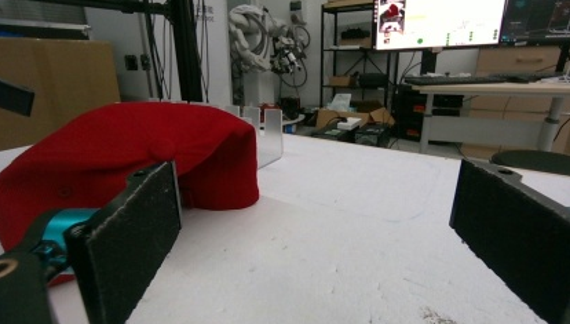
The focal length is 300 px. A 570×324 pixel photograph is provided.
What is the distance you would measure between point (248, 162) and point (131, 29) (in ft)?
7.420

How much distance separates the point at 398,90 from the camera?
2827 millimetres

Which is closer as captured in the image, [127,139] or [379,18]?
[127,139]

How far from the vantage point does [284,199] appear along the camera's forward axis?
299mm

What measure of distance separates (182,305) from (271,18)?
10.815 feet

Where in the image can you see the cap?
[123,162]

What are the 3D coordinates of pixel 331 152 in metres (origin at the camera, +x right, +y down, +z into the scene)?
(0.067, -0.014, 0.439)

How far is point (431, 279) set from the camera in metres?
0.190

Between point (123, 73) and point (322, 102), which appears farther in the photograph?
point (322, 102)

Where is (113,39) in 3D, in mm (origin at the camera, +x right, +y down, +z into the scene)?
(-1254, -898, 2163)

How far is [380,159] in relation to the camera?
404 mm

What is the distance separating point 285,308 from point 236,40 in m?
3.014

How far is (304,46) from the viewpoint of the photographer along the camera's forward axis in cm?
343.5

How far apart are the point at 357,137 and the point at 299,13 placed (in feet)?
6.841

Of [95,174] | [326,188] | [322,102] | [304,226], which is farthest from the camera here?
[322,102]

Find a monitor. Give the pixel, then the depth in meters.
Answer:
(439, 19), 1.515 meters

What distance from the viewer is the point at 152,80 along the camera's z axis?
7.026 ft

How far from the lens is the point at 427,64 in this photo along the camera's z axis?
5.546 feet

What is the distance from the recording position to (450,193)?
0.303m
